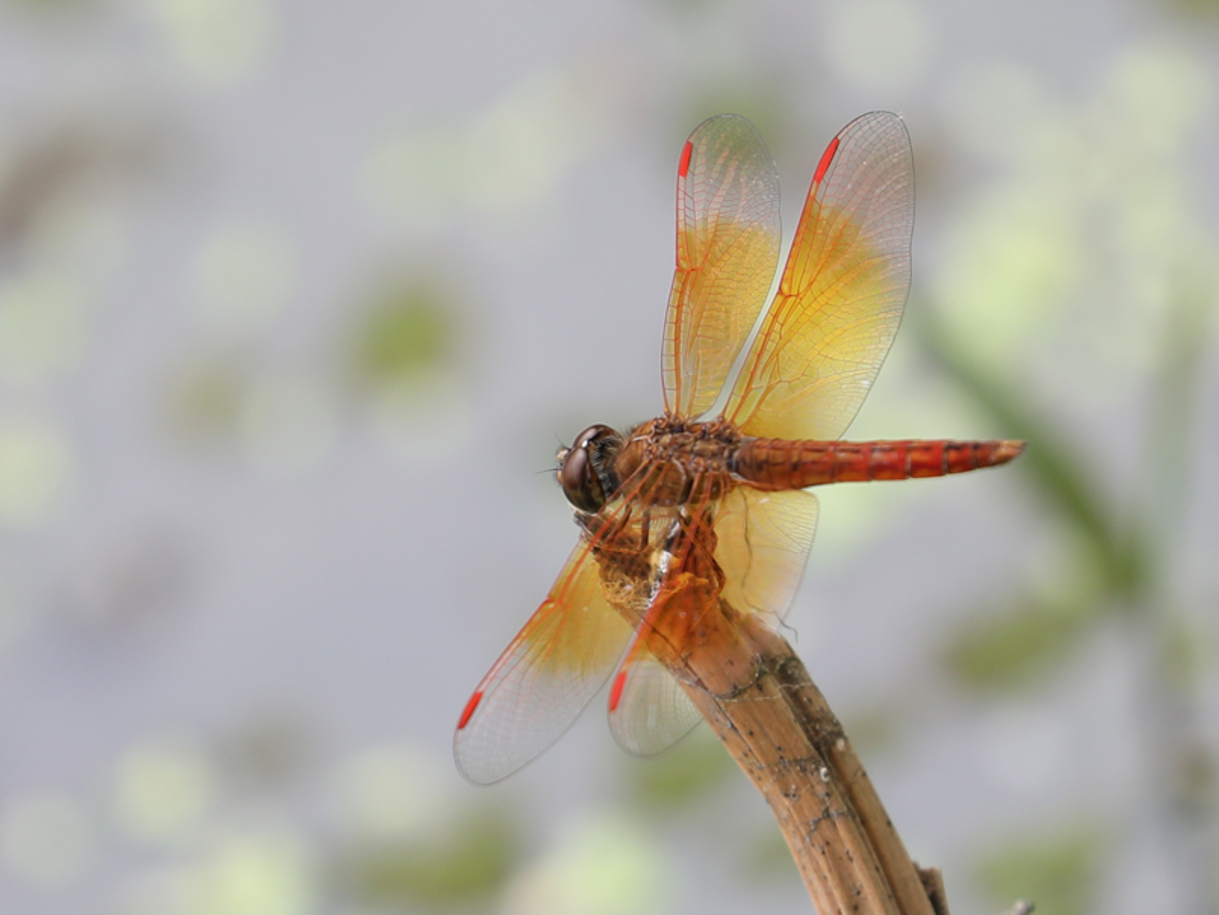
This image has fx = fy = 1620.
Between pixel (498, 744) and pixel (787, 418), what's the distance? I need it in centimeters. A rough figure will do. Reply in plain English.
The segment joining pixel (498, 744) and pixel (787, 418) has a length of 3 centimeters.

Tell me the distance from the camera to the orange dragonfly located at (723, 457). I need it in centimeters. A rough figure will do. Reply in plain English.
The distance from the camera to the orange dragonfly located at (723, 457) is 10 centimeters.

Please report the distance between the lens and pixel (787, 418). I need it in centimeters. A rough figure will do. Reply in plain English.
From where the picture was taken, pixel (787, 418) is about 11 centimeters away.

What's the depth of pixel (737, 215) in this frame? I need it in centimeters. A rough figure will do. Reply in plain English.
Relative to the camera, pixel (737, 215) sits at a depth of 11 centimeters.

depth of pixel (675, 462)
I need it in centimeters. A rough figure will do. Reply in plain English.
The distance from the camera to pixel (675, 462) comes out to 10 centimeters.

